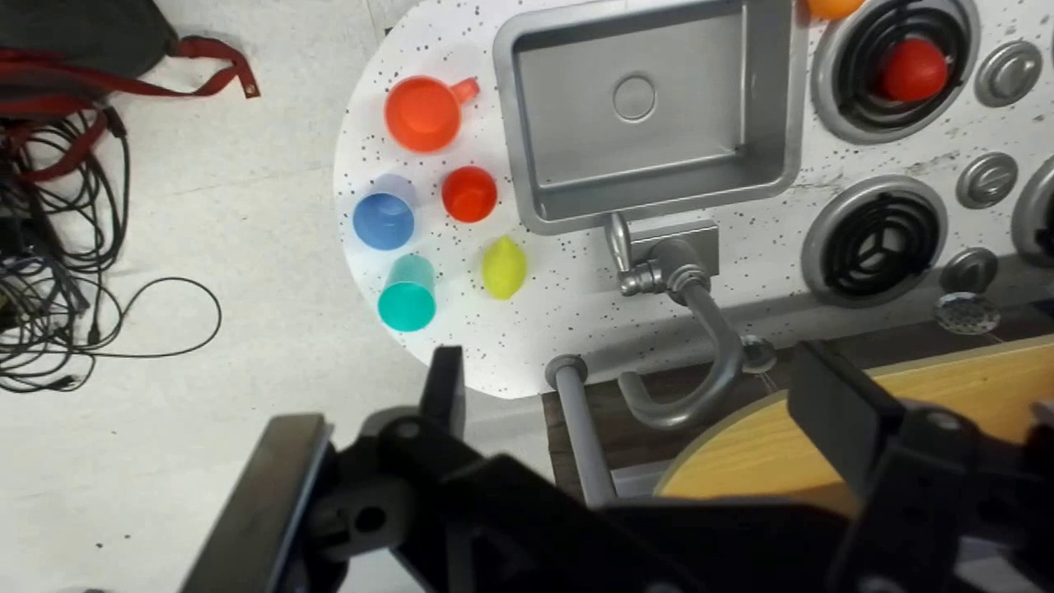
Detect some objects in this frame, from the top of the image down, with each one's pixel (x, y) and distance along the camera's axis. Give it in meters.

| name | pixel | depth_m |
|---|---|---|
| black bag | [59, 58] | 0.783 |
| red tomato | [915, 69] | 0.463 |
| silver stove knob | [1012, 71] | 0.498 |
| black stove burner | [858, 72] | 0.484 |
| metal sink | [639, 109] | 0.568 |
| red cup | [423, 114] | 0.453 |
| red cup | [469, 193] | 0.490 |
| blue cup | [384, 219] | 0.459 |
| black stove burner | [892, 239] | 0.559 |
| yellow lemon | [504, 262] | 0.518 |
| metal faucet | [674, 264] | 0.500 |
| teal cup | [407, 302] | 0.489 |

